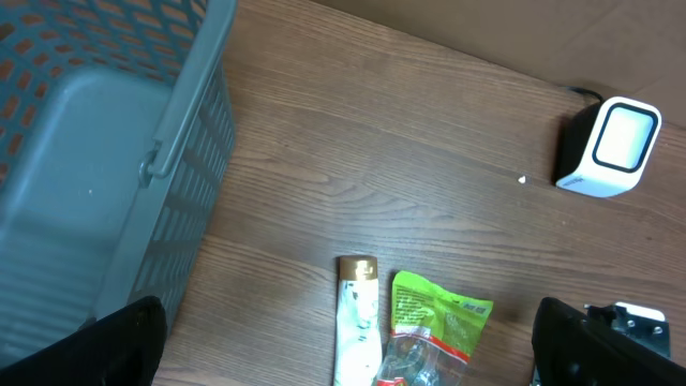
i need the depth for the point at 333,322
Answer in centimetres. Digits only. 45.3
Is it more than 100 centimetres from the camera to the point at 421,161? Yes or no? no
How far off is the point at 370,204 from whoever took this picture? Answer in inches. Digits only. 19.1
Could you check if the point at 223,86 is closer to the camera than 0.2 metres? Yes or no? no
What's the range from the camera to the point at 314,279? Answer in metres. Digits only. 0.459
